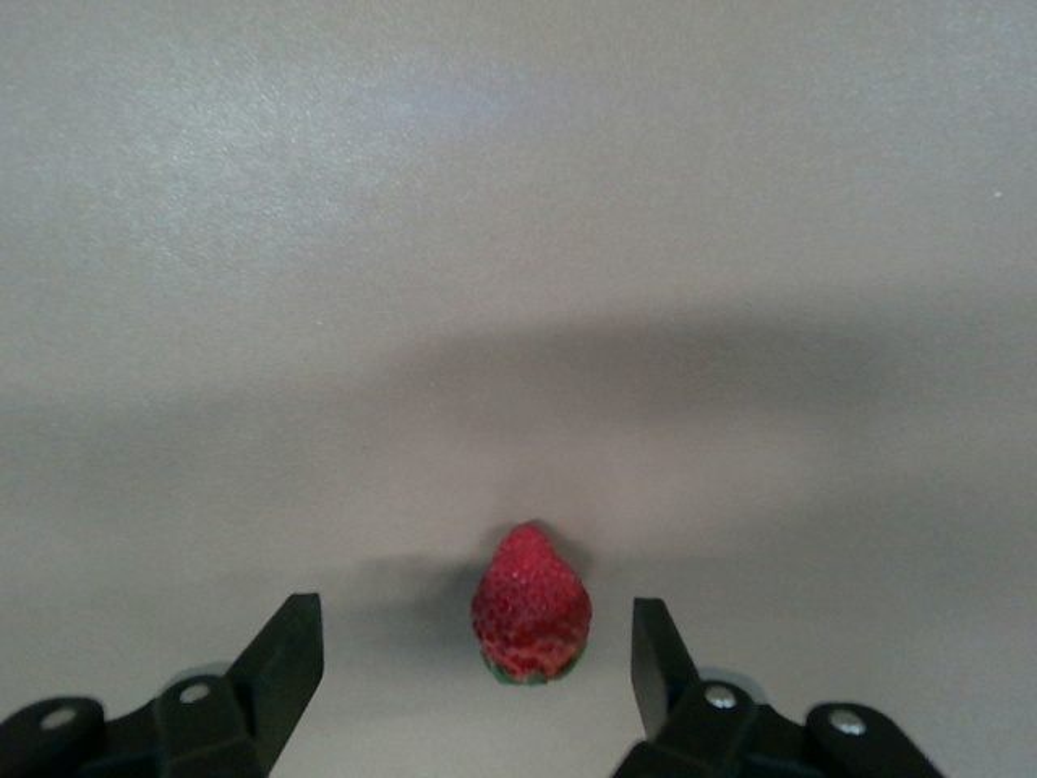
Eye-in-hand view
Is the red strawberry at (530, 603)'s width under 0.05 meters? Yes.
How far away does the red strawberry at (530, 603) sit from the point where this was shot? 157 millimeters.
